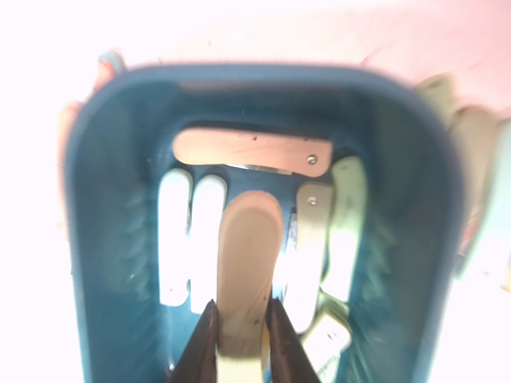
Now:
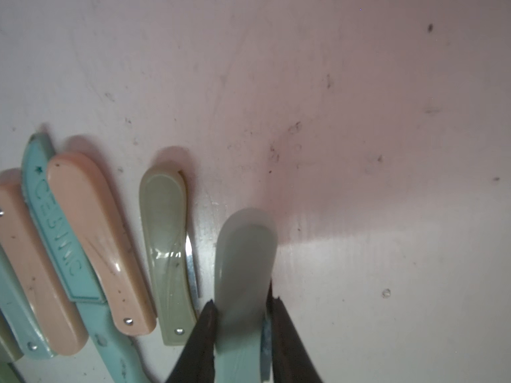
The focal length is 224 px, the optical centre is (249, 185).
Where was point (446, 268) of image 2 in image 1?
out of view
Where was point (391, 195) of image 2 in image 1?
out of view
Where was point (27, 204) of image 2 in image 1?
out of view
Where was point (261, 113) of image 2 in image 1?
out of view
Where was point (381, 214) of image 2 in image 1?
out of view
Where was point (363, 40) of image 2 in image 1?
out of view
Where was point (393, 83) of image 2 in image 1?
out of view
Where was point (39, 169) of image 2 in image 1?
out of view
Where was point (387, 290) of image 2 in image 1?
out of view
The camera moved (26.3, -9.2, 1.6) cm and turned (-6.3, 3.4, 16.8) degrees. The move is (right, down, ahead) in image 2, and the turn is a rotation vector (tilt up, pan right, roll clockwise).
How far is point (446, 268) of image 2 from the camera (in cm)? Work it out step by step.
In image 1: out of view, so can't triangulate
Depth ≈ 11.9 cm
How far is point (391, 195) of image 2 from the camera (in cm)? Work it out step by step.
In image 1: out of view, so can't triangulate
Depth ≈ 10.8 cm
